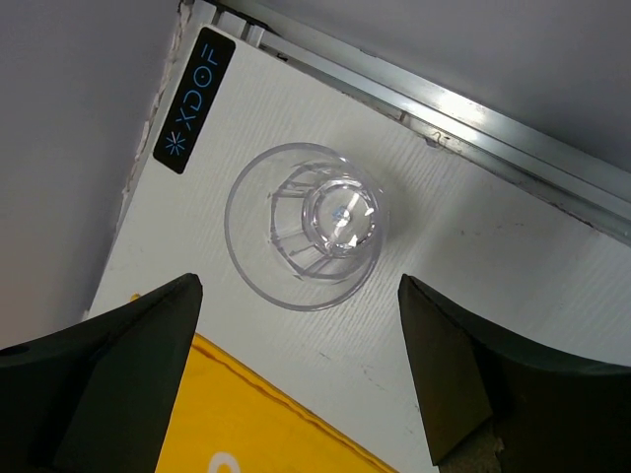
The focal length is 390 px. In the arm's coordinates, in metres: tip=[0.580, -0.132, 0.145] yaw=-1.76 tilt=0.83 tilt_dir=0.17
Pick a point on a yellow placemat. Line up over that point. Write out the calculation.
Yellow placemat: at (235, 424)
Spot straight below the gripper: (373, 245)
Gap right in the image ≈ -0.113 m
Gap up in the image ≈ -0.159 m
Image right, in the arm's axes = (cos(yaw), sin(yaw)) = (cos(-1.76), sin(-1.76)) = (-0.188, -0.982)
Image up, in the arm's axes = (-sin(yaw), cos(yaw)) = (0.982, -0.188)
Move = gap right · image right + gap up · image up = -0.113 · (-0.188, -0.982) + (-0.159) · (0.982, -0.188) = (-0.135, 0.141) m
New position = tip + move = (0.580, -0.132) + (-0.135, 0.141) = (0.445, 0.009) m
Length of the move = √((-0.135)² + 0.141²) = 0.195 m
Lined up already (within 0.02 m)? 0.195 ≥ 0.02, so no
